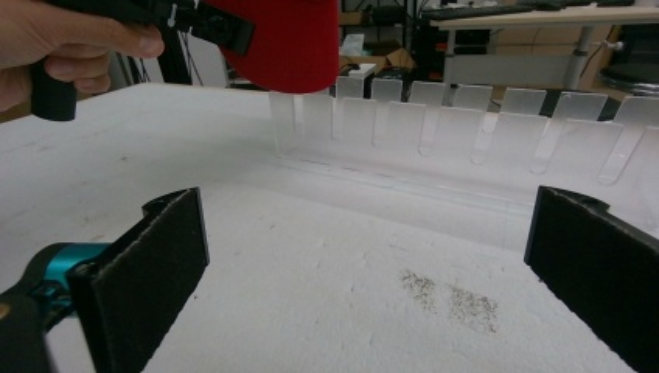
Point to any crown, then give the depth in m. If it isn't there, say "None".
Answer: None
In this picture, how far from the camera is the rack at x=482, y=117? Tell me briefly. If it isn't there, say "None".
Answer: Somewhere near 0.227 m.
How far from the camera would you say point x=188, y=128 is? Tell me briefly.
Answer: Depth: 0.427 m.
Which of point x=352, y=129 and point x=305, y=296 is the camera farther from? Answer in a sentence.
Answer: That would be point x=352, y=129.
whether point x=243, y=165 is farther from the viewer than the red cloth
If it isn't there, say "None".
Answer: yes
